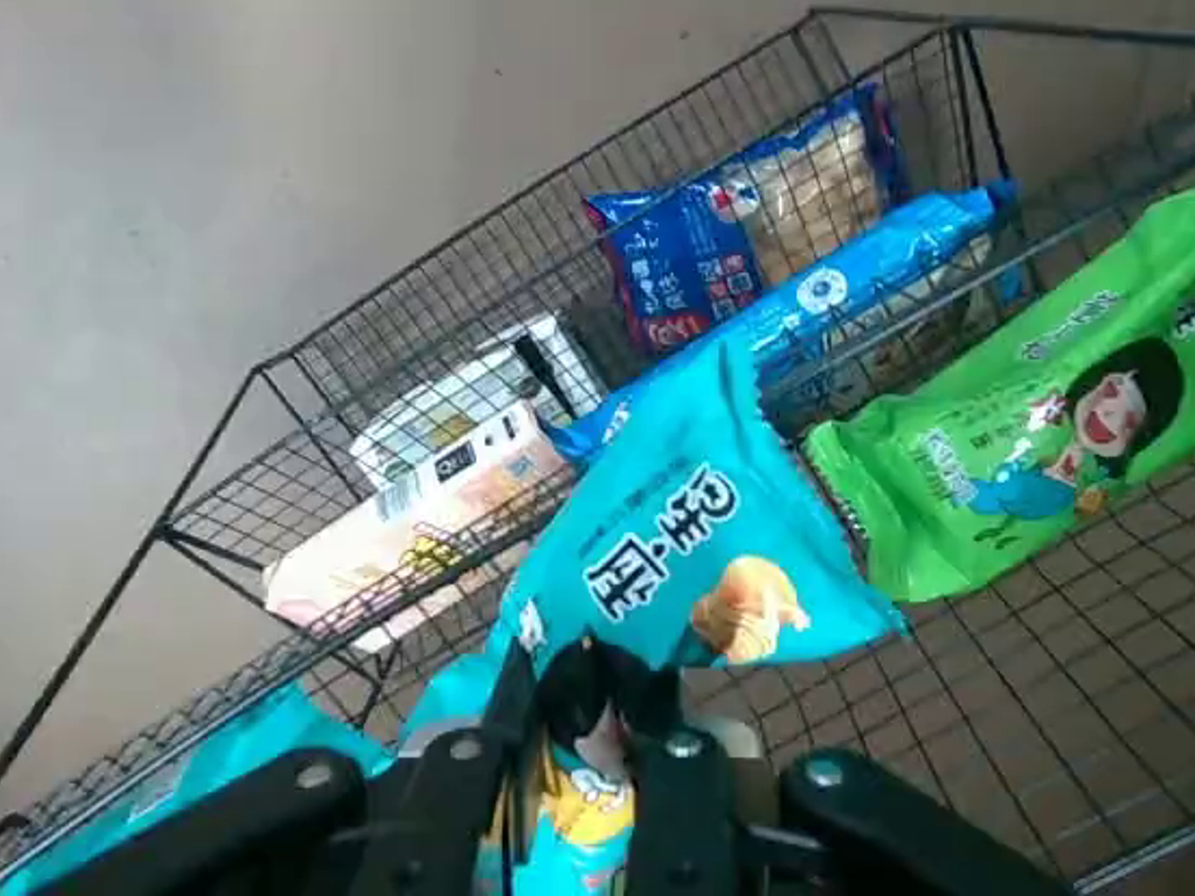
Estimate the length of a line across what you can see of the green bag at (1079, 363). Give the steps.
Real span ≈ 4.8 cm
Edge pixels: (1041, 299), (1146, 476)
Apparent span = √((1146 - 1041)² + (476 - 299)²) = 206 px
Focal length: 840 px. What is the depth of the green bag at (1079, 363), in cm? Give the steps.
Depth = focal length · real span / apparent span = 840 · 4.8 / 206 = 19.6 cm
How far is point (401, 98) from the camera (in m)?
0.537
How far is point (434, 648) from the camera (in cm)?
51.1
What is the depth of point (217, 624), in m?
0.618
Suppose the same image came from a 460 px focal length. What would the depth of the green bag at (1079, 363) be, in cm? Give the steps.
Depth = focal length · real span / apparent span = 460 · 4.8 / 206 = 10.7 cm
